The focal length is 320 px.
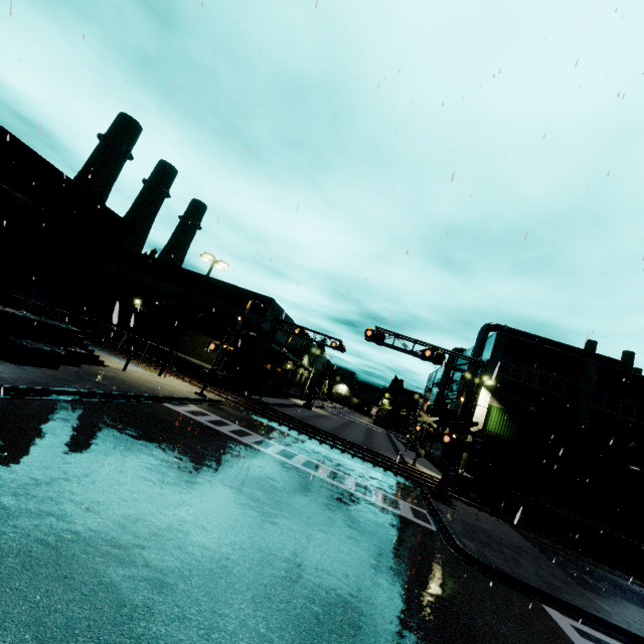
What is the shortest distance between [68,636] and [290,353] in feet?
153

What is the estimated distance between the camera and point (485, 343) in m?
32.6

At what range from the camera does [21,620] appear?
3795 mm

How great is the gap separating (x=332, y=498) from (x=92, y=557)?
29.9 feet

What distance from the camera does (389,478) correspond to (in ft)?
69.9

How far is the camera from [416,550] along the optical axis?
10664 millimetres

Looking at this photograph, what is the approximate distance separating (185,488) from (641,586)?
2557 cm

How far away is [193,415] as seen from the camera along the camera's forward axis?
17344 mm

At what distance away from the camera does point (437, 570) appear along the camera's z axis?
32.2 ft

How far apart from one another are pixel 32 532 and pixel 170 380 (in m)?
20.0

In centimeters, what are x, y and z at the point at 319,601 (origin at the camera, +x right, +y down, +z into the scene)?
(-5, 541, 623)

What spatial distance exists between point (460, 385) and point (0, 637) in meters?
20.7

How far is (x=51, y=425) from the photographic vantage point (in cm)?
930

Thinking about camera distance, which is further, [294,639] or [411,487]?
[411,487]

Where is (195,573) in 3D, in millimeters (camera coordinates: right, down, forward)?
(-2228, 4428, 5680)

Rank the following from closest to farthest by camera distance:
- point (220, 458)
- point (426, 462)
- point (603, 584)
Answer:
1. point (220, 458)
2. point (603, 584)
3. point (426, 462)

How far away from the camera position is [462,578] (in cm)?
996

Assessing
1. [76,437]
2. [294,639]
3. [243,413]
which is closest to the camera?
[294,639]

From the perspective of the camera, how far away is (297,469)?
48.4 feet

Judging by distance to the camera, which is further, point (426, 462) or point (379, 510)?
point (426, 462)

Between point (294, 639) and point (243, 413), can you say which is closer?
point (294, 639)

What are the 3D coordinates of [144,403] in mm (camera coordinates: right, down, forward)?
(-8696, 3966, 15766)

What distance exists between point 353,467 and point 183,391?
12.2 meters
